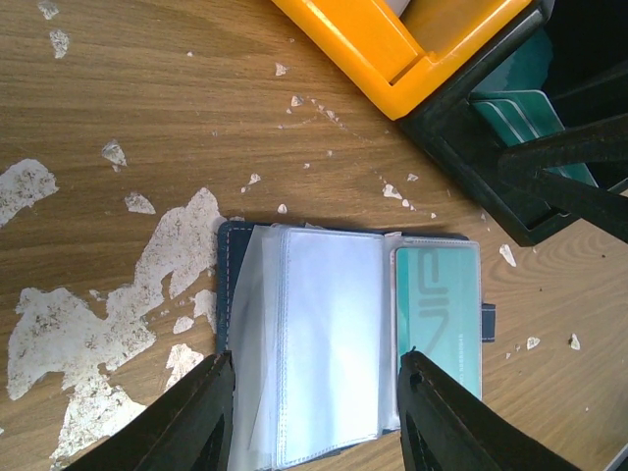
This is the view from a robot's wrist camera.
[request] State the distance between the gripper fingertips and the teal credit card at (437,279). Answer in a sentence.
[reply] The teal credit card at (437,279) lies roughly 12.6 centimetres from the fingertips.
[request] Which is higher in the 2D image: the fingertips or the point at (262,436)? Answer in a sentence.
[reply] In the 2D image, the fingertips appear higher than the point at (262,436).
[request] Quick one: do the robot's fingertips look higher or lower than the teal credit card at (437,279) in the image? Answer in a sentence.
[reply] The robot's fingertips are lower in the image.
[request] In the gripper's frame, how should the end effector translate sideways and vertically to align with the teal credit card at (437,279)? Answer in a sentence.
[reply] In the tool frame, pointing the fingers straight at the teal credit card at (437,279) calls for a shift of 6.5 centimetres right and 3.4 centimetres down.
